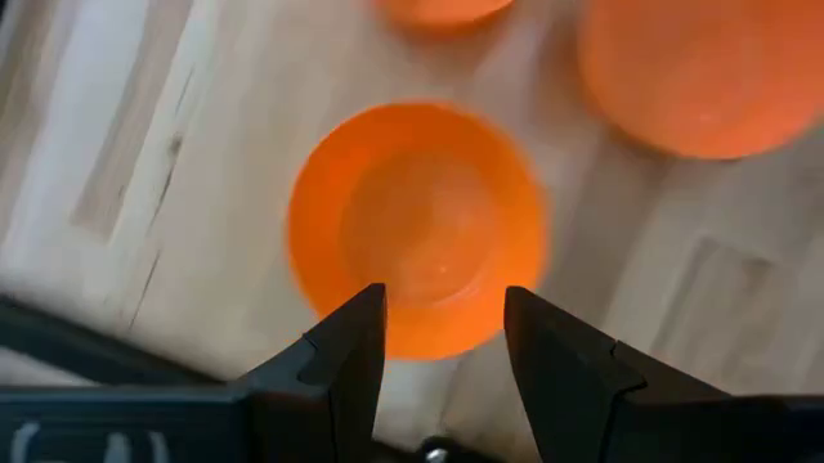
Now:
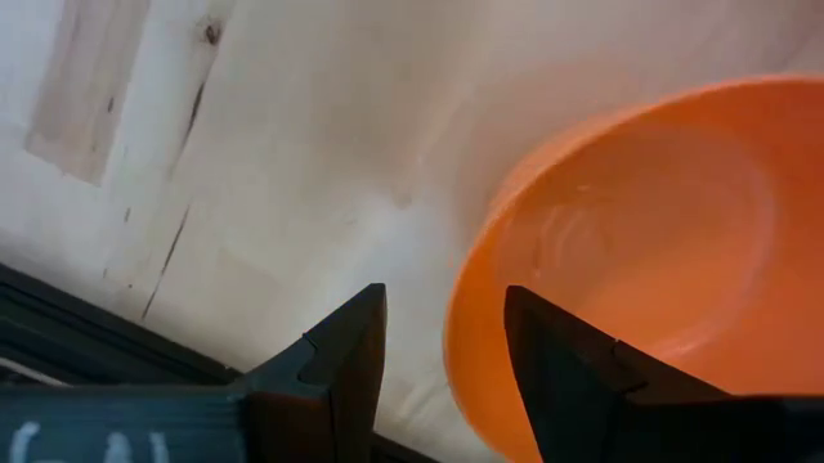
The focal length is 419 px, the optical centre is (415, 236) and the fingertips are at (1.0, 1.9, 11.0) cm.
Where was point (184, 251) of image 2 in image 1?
[157, 278]
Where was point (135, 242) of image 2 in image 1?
[126, 275]
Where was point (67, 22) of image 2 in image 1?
[104, 150]
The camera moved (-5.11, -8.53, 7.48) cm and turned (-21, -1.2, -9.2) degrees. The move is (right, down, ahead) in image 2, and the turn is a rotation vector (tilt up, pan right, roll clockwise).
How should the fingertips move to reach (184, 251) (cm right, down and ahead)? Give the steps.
Same point in image 1: (157, 278)
Lens distortion: small
With the camera's turn undone = (157, 278) rotated by (21, 1.2, 9.2) degrees = (166, 79)
Shift in y = 79 - 251 = -172 px
Pixels from centre = 79 - 236 = -157 px
Depth = (focal length · move down - pixels from centre · move ahead) / shift = (419 · (-8.53) - (-157) · 7.48) / (-172) = (-3574.07 - (-1174.36)) / (-172) = -2399.71 / (-172) = 14.0 cm
Right of the camera = (x - centre x) · depth / focal length = (184 - 415) · 14.0 / 419 = -7.7 cm
Down from the camera = (y - centre y) · depth / focal length = (251 - 236) · 14.0 / 419 = 0.5 cm
From the fingertips = (right, down, depth) - fingertips = (-7.7, 0.5, 14.0) - (1.0, 1.9, 11.0) = (-8.7, -1.4, 3.0) cm
Would closing now pinch that exact spot? no
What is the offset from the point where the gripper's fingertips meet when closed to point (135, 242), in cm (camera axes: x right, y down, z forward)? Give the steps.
Same point in image 1: (126, 275)
Lens distortion: small
With the camera's turn undone = (126, 275) rotated by (21, 1.2, 9.2) degrees = (133, 70)
Shift in y = 70 - 242 = -172 px
Pixels from centre = 70 - 236 = -166 px
Depth = (focal length · move down - pixels from centre · move ahead) / shift = (419 · (-8.53) - (-166) · 7.48) / (-172) = (-3574.07 - (-1241.68)) / (-172) = -2332.39 / (-172) = 13.6 cm
Right of the camera = (x - centre x) · depth / focal length = (135 - 415) · 13.6 / 419 = -9.1 cm
Down from the camera = (y - centre y) · depth / focal length = (242 - 236) · 13.6 / 419 = 0.2 cm
From the fingertips = (right, down, depth) - fingertips = (-9.1, 0.2, 13.6) - (1.0, 1.9, 11.0) = (-10.1, -1.7, 2.6) cm
Would closing now pinch that exact spot? no
